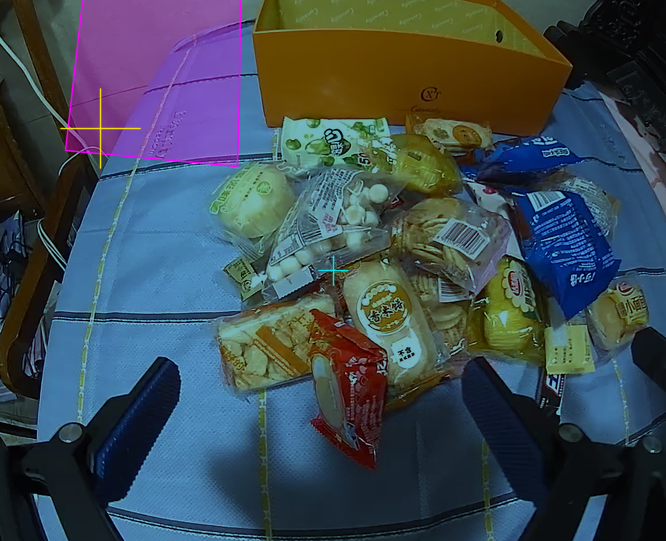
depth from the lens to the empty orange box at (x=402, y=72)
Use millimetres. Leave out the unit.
278
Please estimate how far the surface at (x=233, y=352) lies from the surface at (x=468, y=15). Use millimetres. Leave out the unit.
535
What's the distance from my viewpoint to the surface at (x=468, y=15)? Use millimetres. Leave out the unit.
376
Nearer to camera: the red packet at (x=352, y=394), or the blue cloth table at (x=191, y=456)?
red packet
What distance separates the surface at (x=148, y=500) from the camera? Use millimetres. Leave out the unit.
179
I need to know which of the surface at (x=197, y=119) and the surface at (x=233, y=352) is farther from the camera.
surface at (x=197, y=119)
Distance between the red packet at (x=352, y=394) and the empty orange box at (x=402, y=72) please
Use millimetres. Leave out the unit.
279
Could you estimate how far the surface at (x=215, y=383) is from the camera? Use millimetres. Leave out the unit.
223
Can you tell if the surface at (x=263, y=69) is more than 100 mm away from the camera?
Yes
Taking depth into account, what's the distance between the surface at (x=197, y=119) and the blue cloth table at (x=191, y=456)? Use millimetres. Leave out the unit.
346
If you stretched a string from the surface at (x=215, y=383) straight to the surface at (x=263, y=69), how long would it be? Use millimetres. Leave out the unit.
269
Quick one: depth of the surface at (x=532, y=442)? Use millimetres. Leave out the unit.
65
